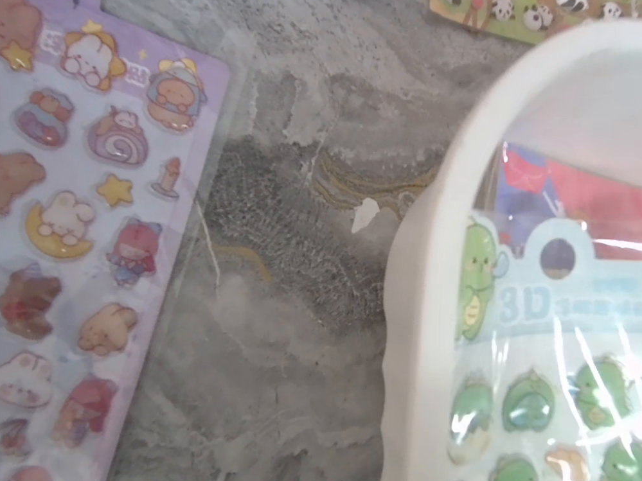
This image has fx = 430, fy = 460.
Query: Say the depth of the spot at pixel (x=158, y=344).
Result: 5.5 in
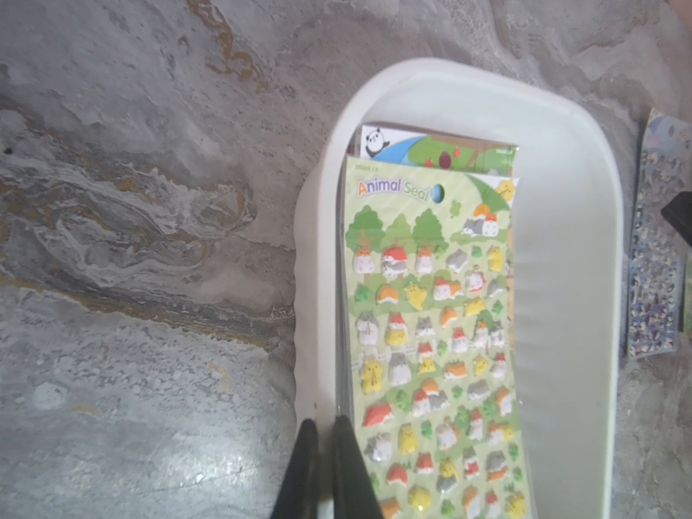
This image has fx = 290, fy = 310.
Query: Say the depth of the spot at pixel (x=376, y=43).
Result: 6.4 in
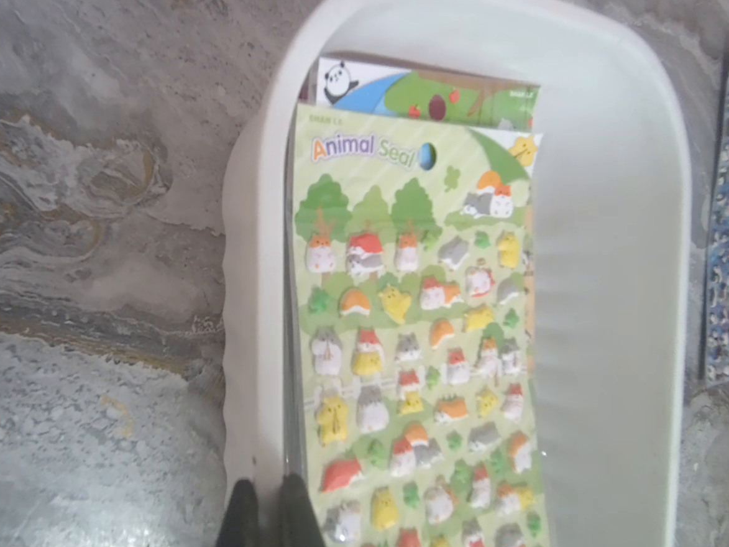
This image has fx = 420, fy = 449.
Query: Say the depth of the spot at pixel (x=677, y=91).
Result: 11.8 in
